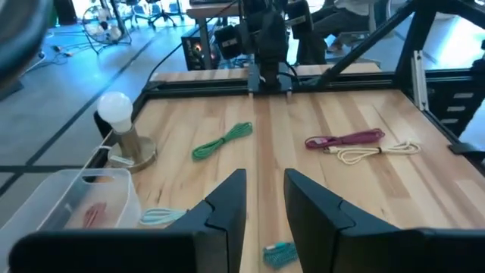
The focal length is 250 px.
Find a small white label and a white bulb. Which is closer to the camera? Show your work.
Small white label: pixel (129, 162), depth ≈ 49.0 cm
White bulb: pixel (115, 106), depth ≈ 43.3 cm
Depths: 43.3 < 49.0
Answer: white bulb
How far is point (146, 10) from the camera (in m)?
4.402
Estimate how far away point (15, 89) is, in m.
2.943
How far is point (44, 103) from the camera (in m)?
2.625
